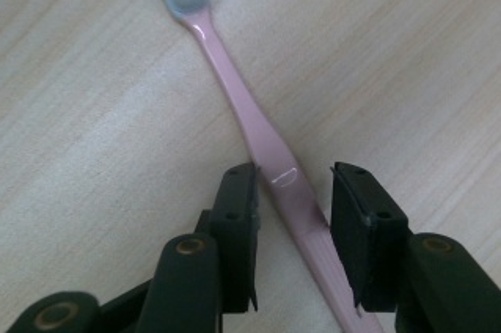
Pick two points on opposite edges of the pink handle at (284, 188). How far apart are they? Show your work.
True size ≈ 1.2 cm
Opposite edges: (273, 194), (306, 178)
Size in the image = √((306 − 273)² + (194 − 178)²) = 37 px
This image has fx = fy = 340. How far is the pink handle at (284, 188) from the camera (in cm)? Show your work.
Depth = focal length × true size ÷ size in the image = 340 × 1.2 ÷ 37 = 11.0 cm
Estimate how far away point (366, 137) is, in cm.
11.7
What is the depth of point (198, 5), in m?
0.104
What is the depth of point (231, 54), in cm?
10.8
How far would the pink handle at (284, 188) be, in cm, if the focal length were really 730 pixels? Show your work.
Depth = focal length × true size ÷ size in the image = 730 × 1.2 ÷ 37 = 23.7 cm
